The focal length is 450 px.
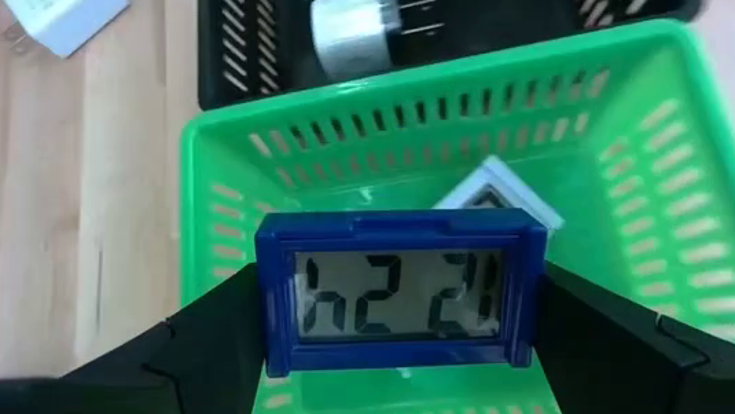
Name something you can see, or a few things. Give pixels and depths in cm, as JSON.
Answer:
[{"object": "green basket", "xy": [643, 227], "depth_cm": 14.6}, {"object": "blue digital clock", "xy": [400, 296], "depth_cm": 9.6}]

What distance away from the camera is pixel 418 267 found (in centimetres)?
9.5

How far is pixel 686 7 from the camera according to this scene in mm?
125

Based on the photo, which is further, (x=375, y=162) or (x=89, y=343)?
(x=89, y=343)

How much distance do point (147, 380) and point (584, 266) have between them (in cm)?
14.8

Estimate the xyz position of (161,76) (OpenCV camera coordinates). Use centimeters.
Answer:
(-10.2, -6.4, 22.1)

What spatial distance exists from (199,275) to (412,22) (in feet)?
0.463

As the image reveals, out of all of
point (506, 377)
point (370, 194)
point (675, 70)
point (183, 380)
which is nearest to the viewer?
point (183, 380)

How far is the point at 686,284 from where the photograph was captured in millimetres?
129

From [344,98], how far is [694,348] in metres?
0.103

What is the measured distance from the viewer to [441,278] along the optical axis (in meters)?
0.095

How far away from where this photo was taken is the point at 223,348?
7.3 centimetres

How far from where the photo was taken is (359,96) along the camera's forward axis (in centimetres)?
13.4

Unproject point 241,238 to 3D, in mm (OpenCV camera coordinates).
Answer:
(-43, 11, 152)

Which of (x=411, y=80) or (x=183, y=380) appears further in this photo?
(x=411, y=80)

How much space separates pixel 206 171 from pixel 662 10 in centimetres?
14.7

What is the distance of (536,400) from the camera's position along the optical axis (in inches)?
5.81

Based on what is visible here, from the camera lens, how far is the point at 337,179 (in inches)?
6.95
